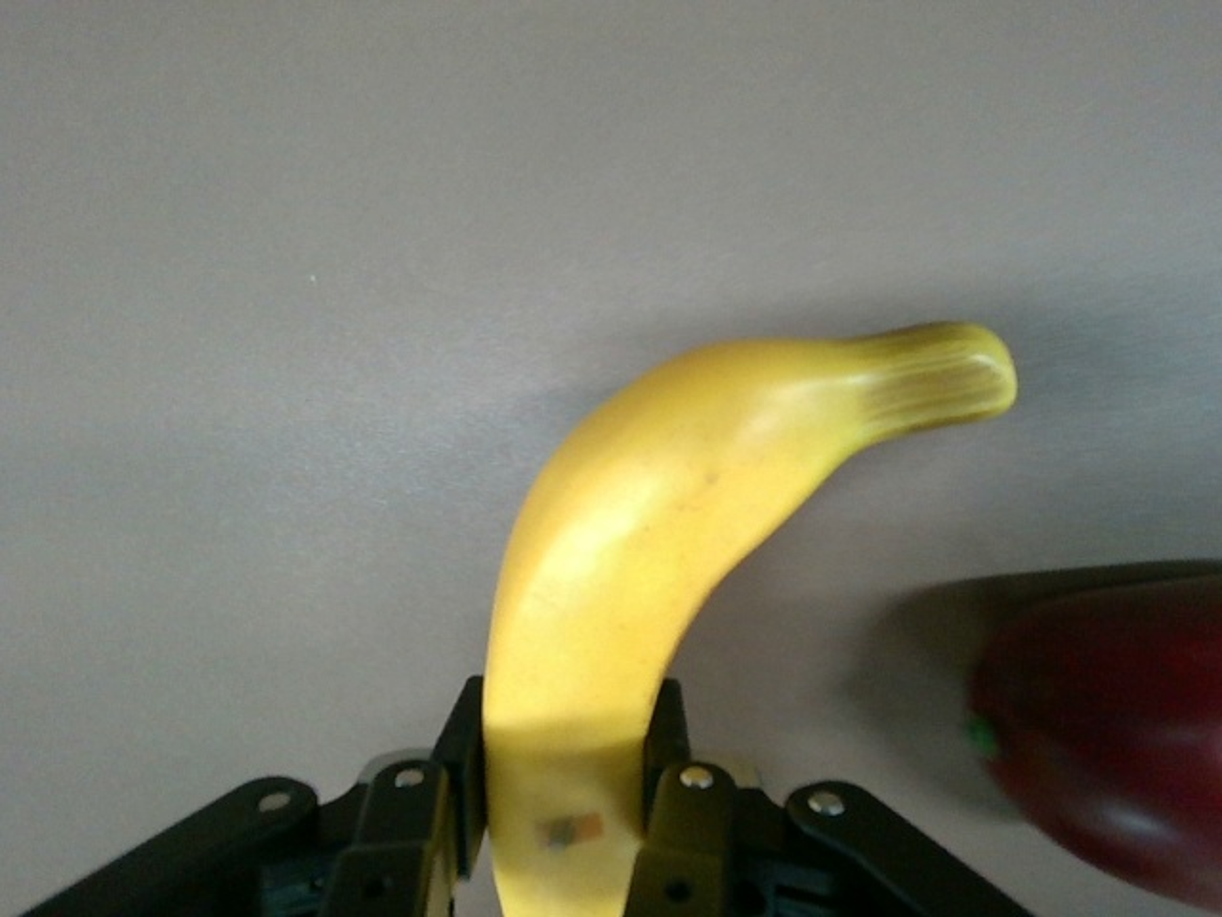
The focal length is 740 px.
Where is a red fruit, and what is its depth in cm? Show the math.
Pixel: (1117, 734)
Opposite edges: (1095, 591), (1095, 866)
Apparent span = 866 - 591 = 275 px
Actual span ≈ 5.5 cm
Distance = focal length × actual span / apparent span = 740 × 5.5 / 275 = 14.8 cm
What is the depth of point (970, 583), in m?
0.186
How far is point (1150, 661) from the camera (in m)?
0.141
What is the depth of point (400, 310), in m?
0.201
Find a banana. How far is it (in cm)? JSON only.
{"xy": [688, 554], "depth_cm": 12.5}
